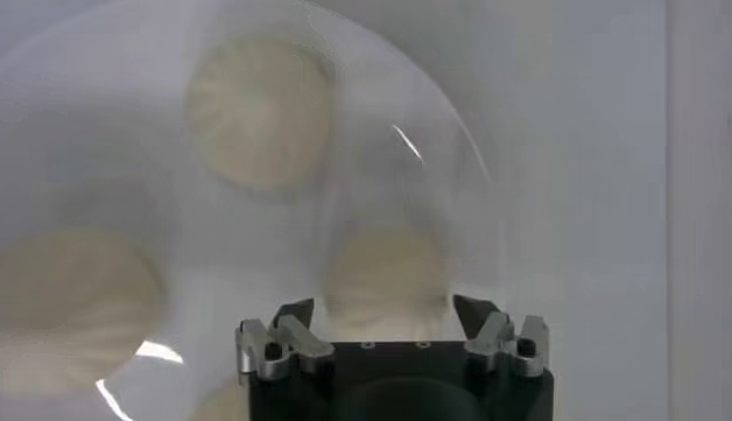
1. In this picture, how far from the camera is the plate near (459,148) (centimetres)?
23.9 cm.
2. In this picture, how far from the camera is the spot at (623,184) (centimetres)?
30.5 cm.
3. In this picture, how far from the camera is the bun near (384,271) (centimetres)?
24.4 cm.
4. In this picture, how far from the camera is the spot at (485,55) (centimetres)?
27.1 cm.
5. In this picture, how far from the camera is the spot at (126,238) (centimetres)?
20.7 cm.
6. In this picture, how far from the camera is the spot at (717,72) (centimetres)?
29.8 cm.
